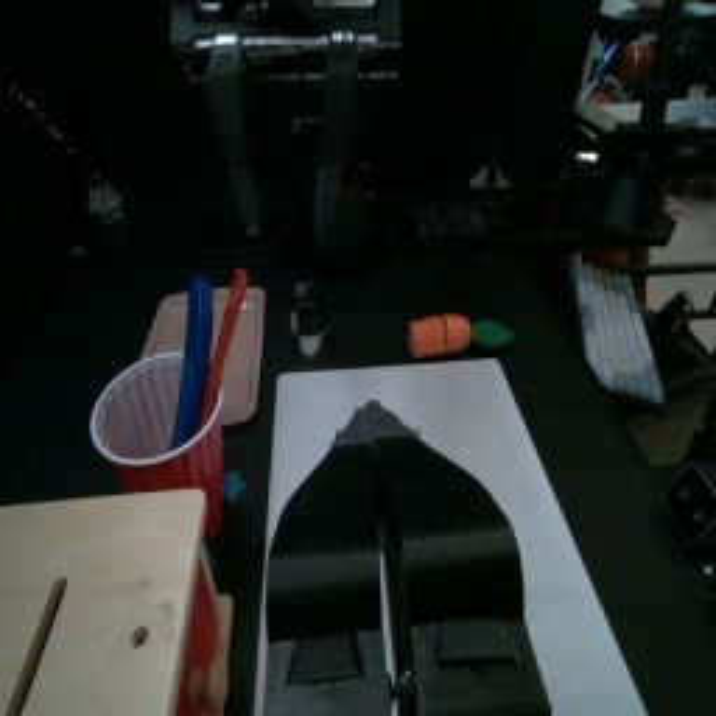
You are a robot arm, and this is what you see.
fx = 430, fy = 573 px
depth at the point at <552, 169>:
34.6in
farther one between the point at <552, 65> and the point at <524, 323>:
the point at <552, 65>
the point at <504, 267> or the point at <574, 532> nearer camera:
the point at <574, 532>
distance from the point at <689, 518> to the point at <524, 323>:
10.6in
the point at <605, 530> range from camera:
14.9in
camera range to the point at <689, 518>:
14.6in
